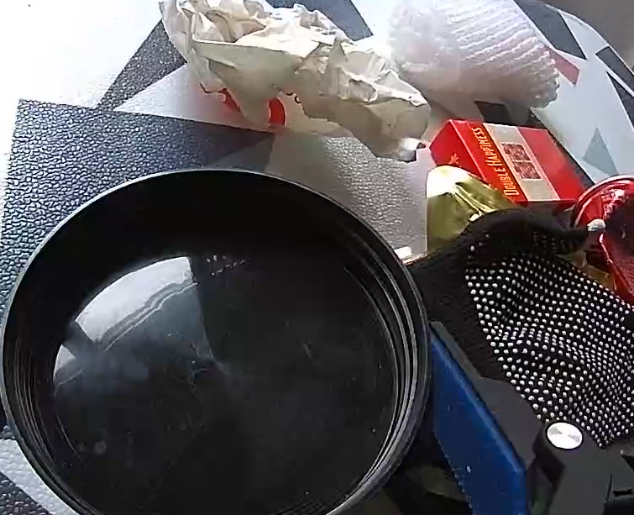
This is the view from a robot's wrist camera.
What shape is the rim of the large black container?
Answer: The rim is round.
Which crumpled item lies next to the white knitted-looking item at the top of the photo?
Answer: A crumpled whitish wrapper or bag lies next to it.
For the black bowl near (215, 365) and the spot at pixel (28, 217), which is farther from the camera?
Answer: the spot at pixel (28, 217)
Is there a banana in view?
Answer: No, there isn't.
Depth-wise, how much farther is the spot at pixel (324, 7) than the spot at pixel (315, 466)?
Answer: 8.3 in
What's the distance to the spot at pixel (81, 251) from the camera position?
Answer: 4.7 in
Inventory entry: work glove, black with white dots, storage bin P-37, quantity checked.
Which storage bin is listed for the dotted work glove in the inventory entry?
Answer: The glove is listed under storage bin P-37.
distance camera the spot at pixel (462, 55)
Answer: 10.9 in
